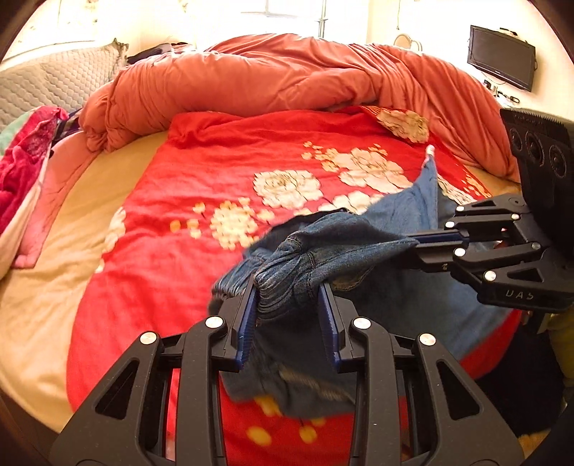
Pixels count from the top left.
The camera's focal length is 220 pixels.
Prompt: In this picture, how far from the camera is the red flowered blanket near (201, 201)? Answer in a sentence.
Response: That's 311 millimeters.

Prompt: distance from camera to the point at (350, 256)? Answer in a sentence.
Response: The depth is 123 millimeters.

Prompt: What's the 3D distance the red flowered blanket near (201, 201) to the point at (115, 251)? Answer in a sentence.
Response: I get 150 millimeters.

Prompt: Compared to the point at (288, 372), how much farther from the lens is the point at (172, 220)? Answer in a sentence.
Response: The point at (172, 220) is 145 millimeters farther back.

